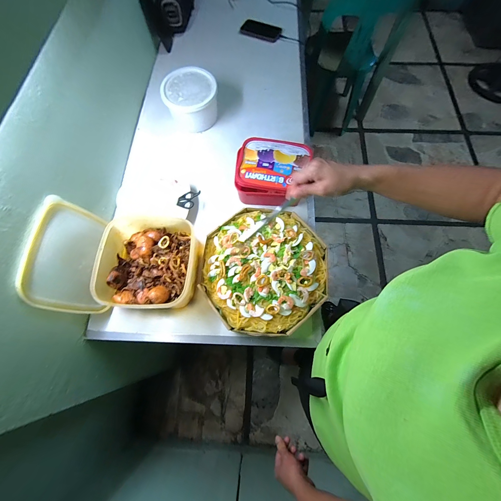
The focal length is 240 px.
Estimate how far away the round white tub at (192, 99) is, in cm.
74.6
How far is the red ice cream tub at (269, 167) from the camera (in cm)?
66.8
